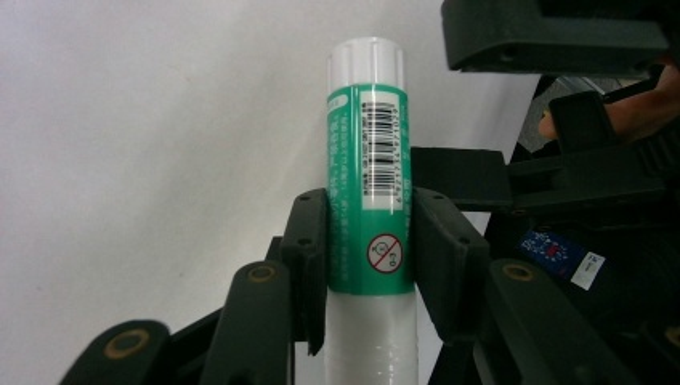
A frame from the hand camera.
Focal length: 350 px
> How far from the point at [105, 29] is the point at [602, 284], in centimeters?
About 34.5 centimeters
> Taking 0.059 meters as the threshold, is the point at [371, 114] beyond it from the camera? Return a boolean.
True
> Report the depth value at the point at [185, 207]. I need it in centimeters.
About 15.9 centimeters
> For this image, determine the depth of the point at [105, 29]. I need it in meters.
About 0.155 meters
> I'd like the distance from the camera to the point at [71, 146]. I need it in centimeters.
About 14.6 centimeters
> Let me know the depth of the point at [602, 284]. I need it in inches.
About 10.0 inches
